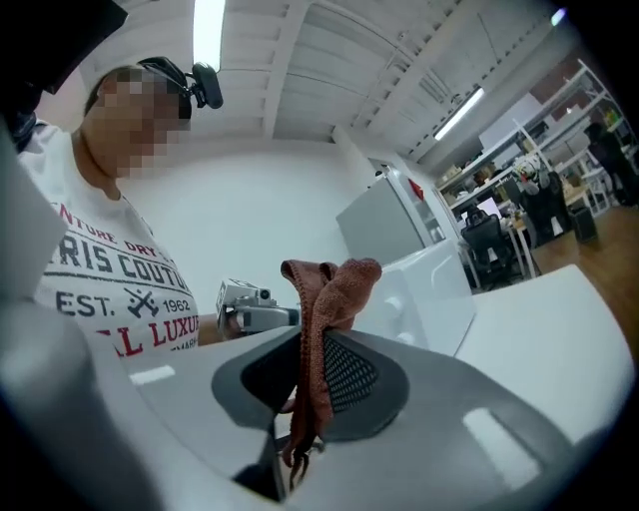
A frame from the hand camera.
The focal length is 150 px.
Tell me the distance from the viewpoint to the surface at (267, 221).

The camera is 112.5 cm from the surface at (267, 221).

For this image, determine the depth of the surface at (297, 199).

The surface at (297, 199) sits about 129.3 cm away.

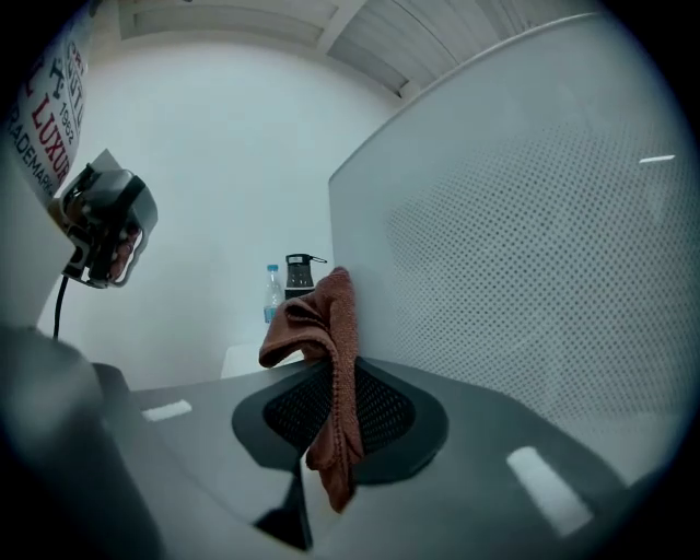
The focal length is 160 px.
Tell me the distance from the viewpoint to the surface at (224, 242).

The camera is 40.8 cm from the surface at (224, 242).

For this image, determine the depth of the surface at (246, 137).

The surface at (246, 137) sits about 44.0 cm away.

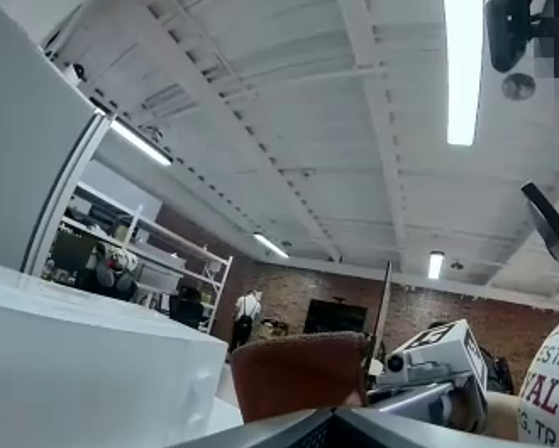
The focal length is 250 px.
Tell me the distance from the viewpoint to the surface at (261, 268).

The camera is 574.6 cm from the surface at (261, 268).

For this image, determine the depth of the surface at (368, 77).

The surface at (368, 77) sits about 173.6 cm away.

